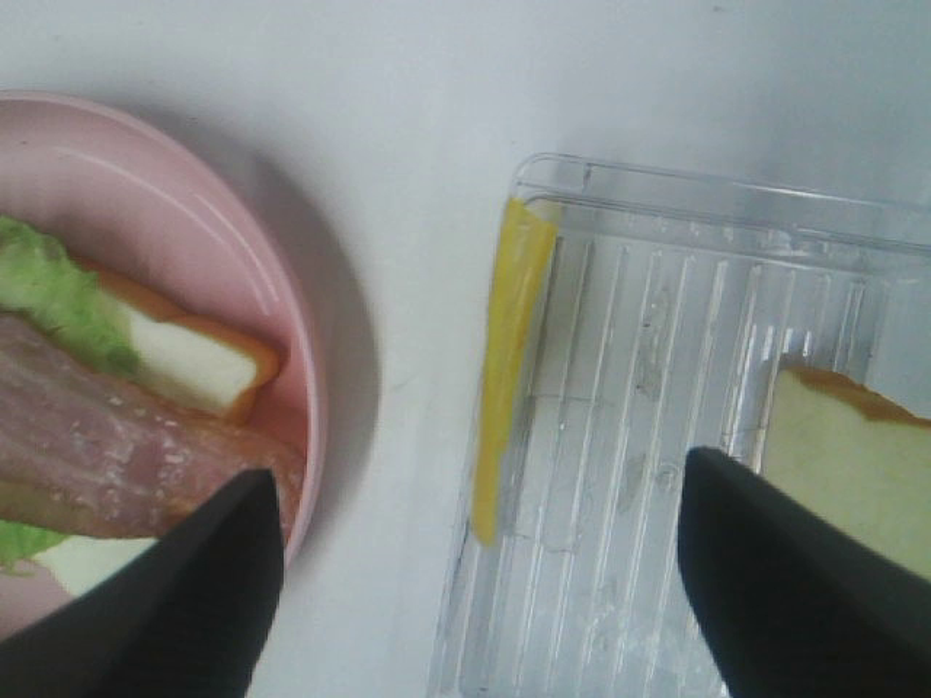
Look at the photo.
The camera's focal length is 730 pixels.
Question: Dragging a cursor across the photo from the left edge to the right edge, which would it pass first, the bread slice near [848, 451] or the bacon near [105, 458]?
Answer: the bacon

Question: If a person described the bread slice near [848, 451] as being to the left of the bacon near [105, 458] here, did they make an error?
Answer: yes

